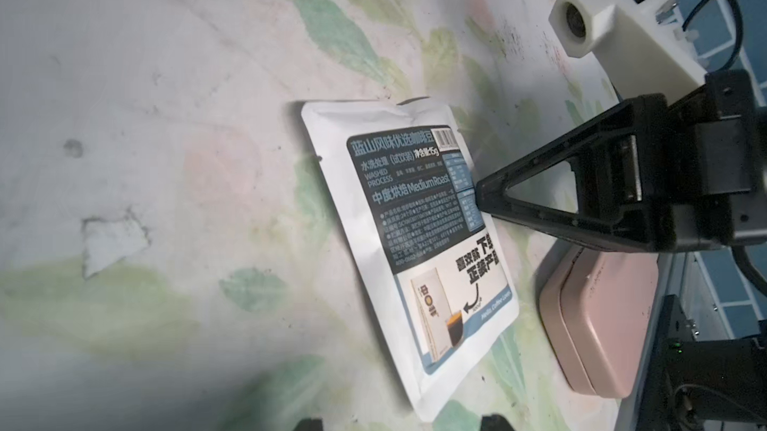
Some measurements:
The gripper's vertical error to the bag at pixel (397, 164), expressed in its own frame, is 0.036 m up.
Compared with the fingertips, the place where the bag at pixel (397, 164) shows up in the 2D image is higher.
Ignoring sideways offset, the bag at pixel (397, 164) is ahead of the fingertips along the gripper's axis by 0.090 m.
